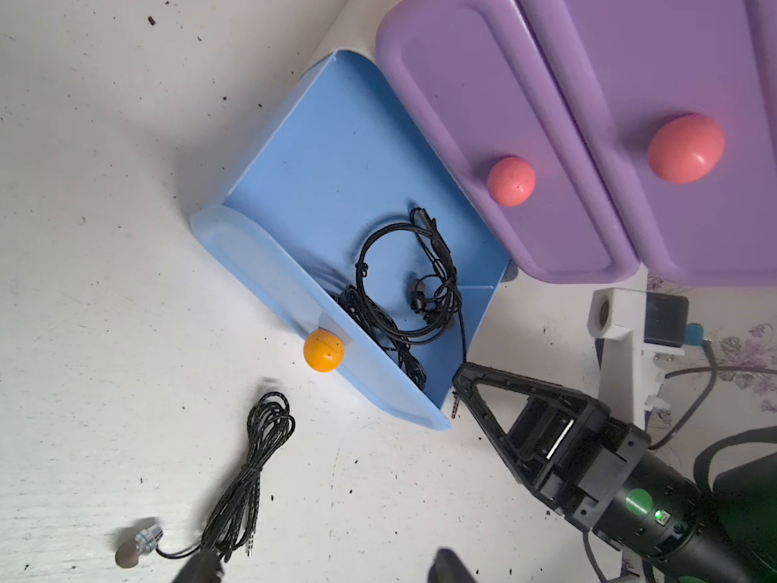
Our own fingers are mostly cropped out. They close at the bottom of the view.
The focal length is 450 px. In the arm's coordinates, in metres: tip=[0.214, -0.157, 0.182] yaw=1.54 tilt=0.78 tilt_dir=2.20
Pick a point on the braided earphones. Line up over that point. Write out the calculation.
Braided earphones: at (249, 478)
Going straight down, the gripper lands at: (123, 416)
Gap right in the picture ≈ 0.065 m
Gap up in the picture ≈ -0.042 m
Picture right, in the arm's axes = (cos(yaw), sin(yaw)) = (cos(1.54), sin(1.54)) = (0.031, 1.000)
Picture up, in the arm's axes = (-sin(yaw), cos(yaw)) = (-1.000, 0.031)
Move = gap right × picture right + gap up × picture up = 0.065 × (0.031, 1.000) + (-0.042) × (-1.000, 0.031) = (0.044, 0.064) m
New position = tip + move = (0.214, -0.157) + (0.044, 0.064) = (0.258, -0.093) m
Length of the move = √(0.044² + 0.064²) = 0.078 m
Lined up already (within 0.02 m)? 0.078 ≥ 0.02, so no
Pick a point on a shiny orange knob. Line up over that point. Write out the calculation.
Shiny orange knob: at (324, 350)
Going straight down, the gripper lands at: (123, 416)
Gap right in the picture ≈ 0.093 m
Gap up in the picture ≈ 0.030 m
Picture right, in the arm's axes = (cos(yaw), sin(yaw)) = (cos(1.54), sin(1.54)) = (0.031, 1.000)
Picture up, in the arm's axes = (-sin(yaw), cos(yaw)) = (-1.000, 0.031)
Move = gap right × picture right + gap up × picture up = 0.093 × (0.031, 1.000) + 0.030 × (-1.000, 0.031) = (-0.027, 0.094) m
New position = tip + move = (0.214, -0.157) + (-0.027, 0.094) = (0.187, -0.063) m
Length of the move = √((-0.027)² + 0.094²) = 0.098 m
Lined up already (within 0.02 m)? 0.098 ≥ 0.02, so no
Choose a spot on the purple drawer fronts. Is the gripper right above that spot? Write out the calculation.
Purple drawer fronts: at (662, 50)
Going straight down, the gripper lands at: (123, 416)
Gap right in the picture ≈ 0.133 m
Gap up in the picture ≈ 0.136 m
Picture right, in the arm's axes = (cos(yaw), sin(yaw)) = (cos(1.54), sin(1.54)) = (0.031, 1.000)
Picture up, in the arm's axes = (-sin(yaw), cos(yaw)) = (-1.000, 0.031)
Move = gap right × picture right + gap up × picture up = 0.133 × (0.031, 1.000) + 0.136 × (-1.000, 0.031) = (-0.132, 0.137) m
New position = tip + move = (0.214, -0.157) + (-0.132, 0.137) = (0.082, -0.020) m
Length of the move = √((-0.132)² + 0.137²) = 0.190 m
Lined up (within 0.02 m)? 0.190 ≥ 0.02, so no
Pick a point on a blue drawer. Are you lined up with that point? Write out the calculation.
Blue drawer: at (318, 153)
Going straight down, the gripper lands at: (123, 416)
Gap right in the picture ≈ 0.113 m
Gap up in the picture ≈ 0.144 m
Picture right, in the arm's axes = (cos(yaw), sin(yaw)) = (cos(1.54), sin(1.54)) = (0.031, 1.000)
Picture up, in the arm's axes = (-sin(yaw), cos(yaw)) = (-1.000, 0.031)
Move = gap right × picture right + gap up × picture up = 0.113 × (0.031, 1.000) + 0.144 × (-1.000, 0.031) = (-0.140, 0.117) m
New position = tip + move = (0.214, -0.157) + (-0.140, 0.117) = (0.074, -0.040) m
Length of the move = √((-0.140)² + 0.117²) = 0.182 m
Lined up (within 0.02 m)? 0.182 ≥ 0.02, so no
